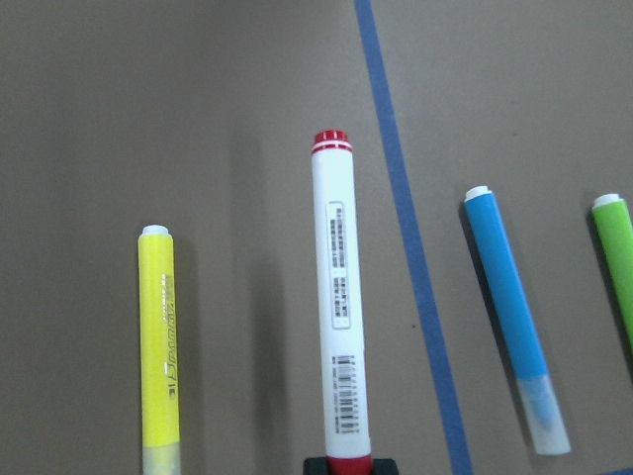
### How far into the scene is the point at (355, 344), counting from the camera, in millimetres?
The depth is 146 millimetres.

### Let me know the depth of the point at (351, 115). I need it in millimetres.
Maybe 257 millimetres.

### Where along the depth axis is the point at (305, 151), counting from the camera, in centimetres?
Estimated at 24.8 centimetres.

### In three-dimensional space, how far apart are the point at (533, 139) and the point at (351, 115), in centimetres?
Straight line: 10.7 centimetres.

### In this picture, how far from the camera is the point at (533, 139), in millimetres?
Looks like 266 millimetres.

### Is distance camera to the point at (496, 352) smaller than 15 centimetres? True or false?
False

